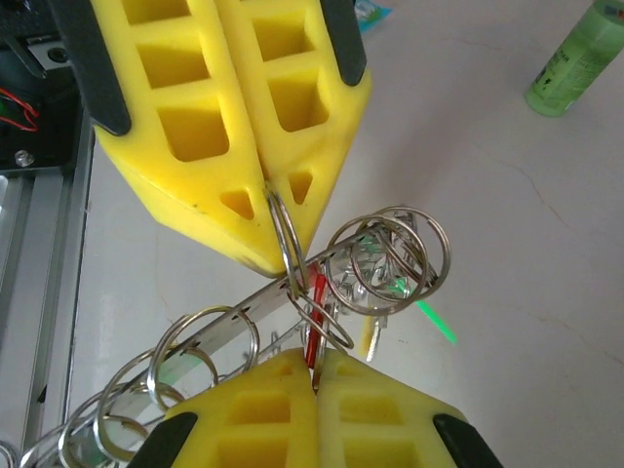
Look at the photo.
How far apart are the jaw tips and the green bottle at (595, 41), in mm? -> 436
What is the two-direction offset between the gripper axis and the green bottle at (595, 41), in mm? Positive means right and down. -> (266, -73)
